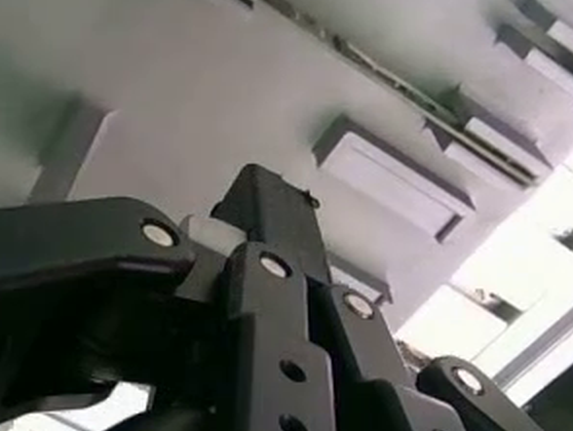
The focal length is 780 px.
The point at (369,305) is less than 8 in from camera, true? Yes
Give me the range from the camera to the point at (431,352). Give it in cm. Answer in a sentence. From where the picture was taken, the point at (431,352) is about 33.3 cm away.
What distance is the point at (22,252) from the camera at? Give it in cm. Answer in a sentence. Measured from the camera, the point at (22,252) is 9.3 cm away.
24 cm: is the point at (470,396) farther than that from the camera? No
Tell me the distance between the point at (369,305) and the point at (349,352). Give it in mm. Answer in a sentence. The direct distance between the point at (369,305) and the point at (349,352) works out to 20 mm.
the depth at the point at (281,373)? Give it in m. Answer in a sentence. Measured from the camera, the point at (281,373) is 0.093 m away.
